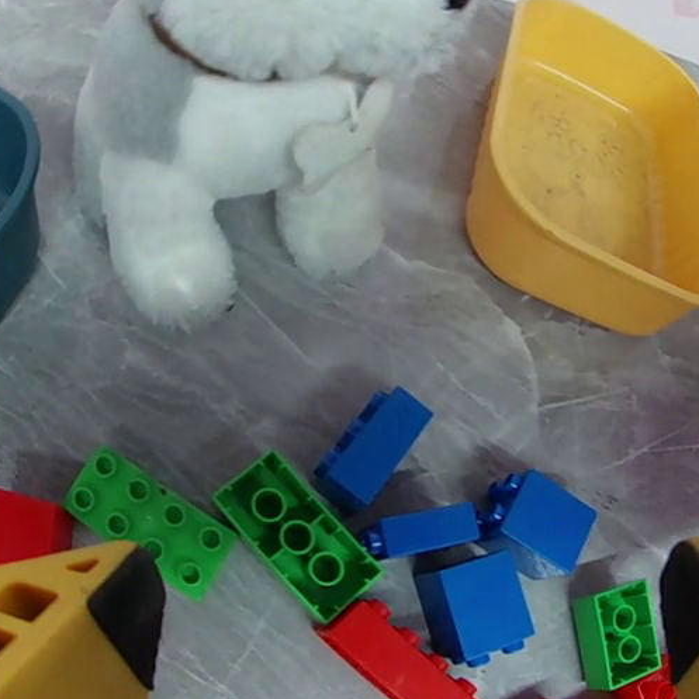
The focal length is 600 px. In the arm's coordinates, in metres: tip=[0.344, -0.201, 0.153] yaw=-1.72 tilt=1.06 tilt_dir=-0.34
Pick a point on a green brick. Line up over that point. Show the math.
Green brick: at (298, 535)
Spot straight below the gripper: (306, 597)
Gap right in the image ≈ -0.004 m
Gap up in the image ≈ 0.025 m
Image right, in the arm's axes = (cos(yaw), sin(yaw)) = (cos(-1.72), sin(-1.72)) = (-0.149, -0.989)
Image up, in the arm's axes = (-sin(yaw), cos(yaw)) = (0.989, -0.149)
Move = gap right × image right + gap up × image up = -0.004 × (-0.149, -0.989) + 0.025 × (0.989, -0.149) = (0.025, 0.000) m
New position = tip + move = (0.344, -0.201) + (0.025, 0.000) = (0.369, -0.201) m
Length of the move = √(0.025² + 0.000²) = 0.025 m
Lined up before the move (within 0.02 m)? 0.025 ≥ 0.02, so no
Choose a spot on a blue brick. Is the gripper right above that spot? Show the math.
Blue brick: at (476, 605)
Spot straight below the gripper: (306, 597)
Gap right in the image ≈ 0.062 m
Gap up in the image ≈ -0.002 m
Image right, in the arm's axes = (cos(yaw), sin(yaw)) = (cos(-1.72), sin(-1.72)) = (-0.149, -0.989)
Image up, in the arm's axes = (-sin(yaw), cos(yaw)) = (0.989, -0.149)
Move = gap right × image right + gap up × image up = 0.062 × (-0.149, -0.989) + (-0.002) × (0.989, -0.149) = (-0.011, -0.061) m
New position = tip + move = (0.344, -0.201) + (-0.011, -0.061) = (0.333, -0.262) m
Length of the move = √((-0.011)² + (-0.061)²) = 0.062 m
Lined up (within 0.02 m)? 0.062 ≥ 0.02, so no
